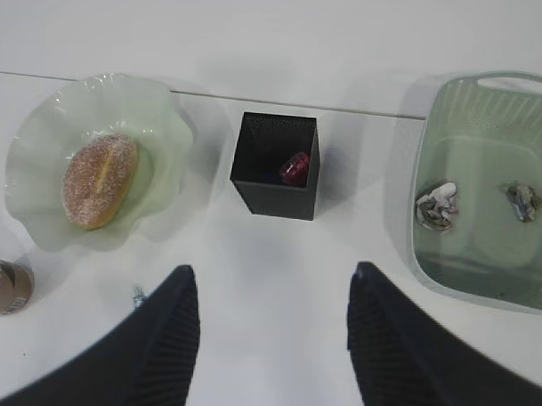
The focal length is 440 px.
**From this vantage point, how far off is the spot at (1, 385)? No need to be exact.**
483 mm

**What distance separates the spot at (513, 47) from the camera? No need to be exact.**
511 mm

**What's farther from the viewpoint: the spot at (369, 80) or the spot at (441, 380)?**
the spot at (369, 80)

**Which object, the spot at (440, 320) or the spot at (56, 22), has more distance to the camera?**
the spot at (56, 22)

